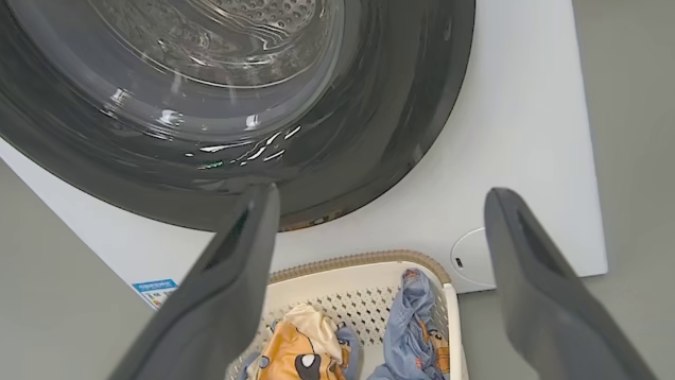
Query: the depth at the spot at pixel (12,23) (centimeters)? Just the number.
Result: 44.6
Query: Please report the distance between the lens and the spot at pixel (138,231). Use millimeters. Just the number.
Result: 630
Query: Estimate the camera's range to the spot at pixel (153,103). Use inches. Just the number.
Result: 20.5
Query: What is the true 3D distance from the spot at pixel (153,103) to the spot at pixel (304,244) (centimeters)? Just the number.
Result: 22.0
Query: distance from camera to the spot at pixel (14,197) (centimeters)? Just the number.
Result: 136.7
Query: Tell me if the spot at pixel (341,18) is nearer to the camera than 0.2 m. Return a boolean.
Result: False
